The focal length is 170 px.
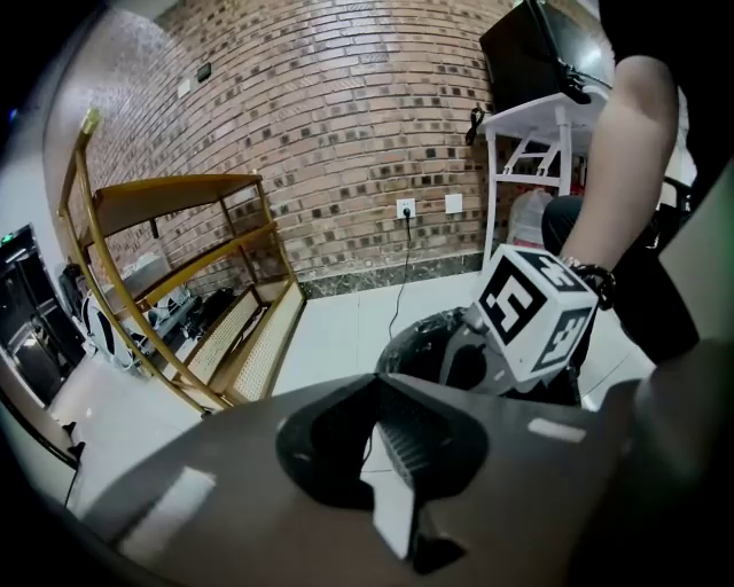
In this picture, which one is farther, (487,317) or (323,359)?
(323,359)

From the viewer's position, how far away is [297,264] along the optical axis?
2.867ft

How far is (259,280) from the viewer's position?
2.916 ft

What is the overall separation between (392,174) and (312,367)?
0.850m

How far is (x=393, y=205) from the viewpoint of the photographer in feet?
2.462

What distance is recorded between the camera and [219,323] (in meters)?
0.593

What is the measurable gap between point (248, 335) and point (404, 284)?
0.865 meters

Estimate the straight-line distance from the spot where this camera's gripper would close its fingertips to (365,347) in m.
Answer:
0.536

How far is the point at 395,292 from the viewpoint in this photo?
35.06 inches

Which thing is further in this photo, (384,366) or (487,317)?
(384,366)

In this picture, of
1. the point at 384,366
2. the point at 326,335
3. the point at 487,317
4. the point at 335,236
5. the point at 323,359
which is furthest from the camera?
the point at 335,236

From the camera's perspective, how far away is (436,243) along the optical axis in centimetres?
85.5

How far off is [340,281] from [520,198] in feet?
3.256

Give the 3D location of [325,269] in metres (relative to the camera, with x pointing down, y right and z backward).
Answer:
(-0.112, -0.246, -0.901)

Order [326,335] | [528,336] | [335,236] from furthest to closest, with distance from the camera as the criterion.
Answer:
[335,236] > [326,335] > [528,336]

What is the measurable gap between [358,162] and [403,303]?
0.665 meters

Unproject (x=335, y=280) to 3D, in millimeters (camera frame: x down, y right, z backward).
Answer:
(-58, -193, -918)

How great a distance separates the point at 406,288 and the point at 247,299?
849 mm

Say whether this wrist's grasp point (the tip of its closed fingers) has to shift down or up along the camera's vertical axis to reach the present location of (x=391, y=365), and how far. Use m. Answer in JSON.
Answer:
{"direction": "down", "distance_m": 0.052}

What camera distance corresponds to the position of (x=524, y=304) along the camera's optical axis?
93 millimetres

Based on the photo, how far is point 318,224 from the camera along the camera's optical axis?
0.776m

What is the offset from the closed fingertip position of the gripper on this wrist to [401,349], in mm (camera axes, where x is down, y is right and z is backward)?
(34, 38, -140)

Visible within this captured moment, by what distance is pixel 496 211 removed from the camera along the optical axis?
0.757 metres

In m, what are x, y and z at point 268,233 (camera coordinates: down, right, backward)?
(-0.291, -0.515, -0.777)

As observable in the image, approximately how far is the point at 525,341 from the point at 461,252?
3.022 ft

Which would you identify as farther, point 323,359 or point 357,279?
point 357,279

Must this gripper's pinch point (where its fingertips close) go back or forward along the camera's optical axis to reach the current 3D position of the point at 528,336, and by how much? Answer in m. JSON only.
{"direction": "back", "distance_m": 0.022}
